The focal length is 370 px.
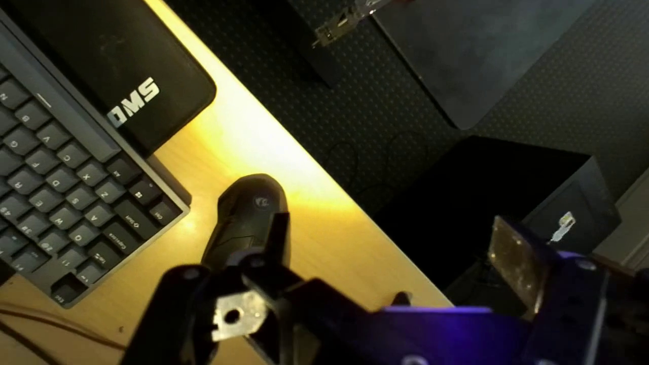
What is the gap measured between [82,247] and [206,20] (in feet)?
2.857

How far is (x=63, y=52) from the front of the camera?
297mm

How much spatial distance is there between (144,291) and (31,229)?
114mm

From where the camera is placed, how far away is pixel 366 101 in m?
1.184

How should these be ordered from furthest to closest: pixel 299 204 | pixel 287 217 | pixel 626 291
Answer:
pixel 299 204, pixel 287 217, pixel 626 291

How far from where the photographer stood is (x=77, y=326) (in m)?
0.349

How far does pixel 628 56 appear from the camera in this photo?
140.9 centimetres

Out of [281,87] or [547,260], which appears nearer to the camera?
[547,260]

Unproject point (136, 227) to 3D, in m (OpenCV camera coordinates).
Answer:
(-0.159, 0.036, 0.315)

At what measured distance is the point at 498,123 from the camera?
1.328m

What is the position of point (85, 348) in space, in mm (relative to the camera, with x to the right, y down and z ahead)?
(-227, 157, 356)

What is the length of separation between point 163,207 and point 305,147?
85.7cm

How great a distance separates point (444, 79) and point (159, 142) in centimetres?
29.7

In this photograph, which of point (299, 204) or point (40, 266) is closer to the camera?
point (40, 266)

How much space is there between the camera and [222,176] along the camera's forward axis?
1.179ft

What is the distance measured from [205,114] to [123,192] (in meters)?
0.097

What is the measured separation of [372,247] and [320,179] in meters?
0.105

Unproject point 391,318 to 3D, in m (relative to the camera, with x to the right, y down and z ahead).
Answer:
(0.017, 0.033, 0.092)

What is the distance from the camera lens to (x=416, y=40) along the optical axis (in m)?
0.380

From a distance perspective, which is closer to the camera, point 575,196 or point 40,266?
point 40,266

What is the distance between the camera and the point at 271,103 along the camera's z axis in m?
1.110

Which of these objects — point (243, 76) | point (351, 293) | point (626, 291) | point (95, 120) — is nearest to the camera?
point (626, 291)

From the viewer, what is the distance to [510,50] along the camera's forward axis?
0.424m
